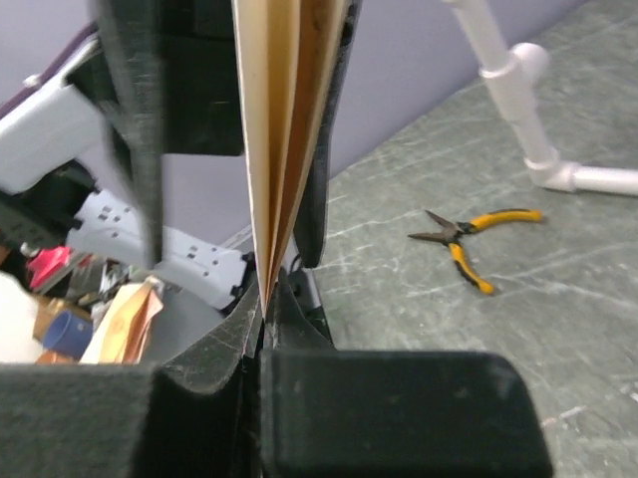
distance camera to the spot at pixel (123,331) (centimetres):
78.4
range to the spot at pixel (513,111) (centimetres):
45.1
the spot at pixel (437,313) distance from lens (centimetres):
52.7
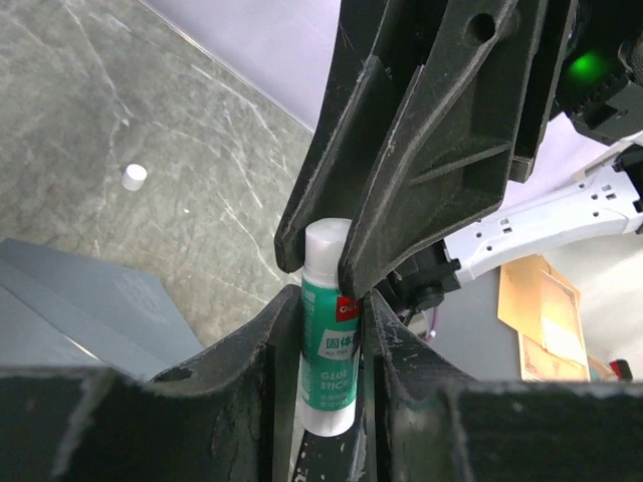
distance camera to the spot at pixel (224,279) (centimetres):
47.7
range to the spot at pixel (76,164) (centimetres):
44.6
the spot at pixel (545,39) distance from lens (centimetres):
14.2
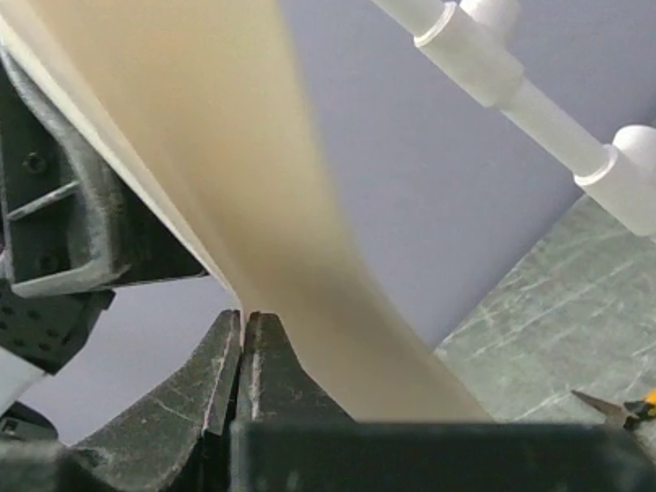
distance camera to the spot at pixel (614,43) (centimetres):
75.5
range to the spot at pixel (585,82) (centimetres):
76.5
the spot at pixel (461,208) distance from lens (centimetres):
78.9
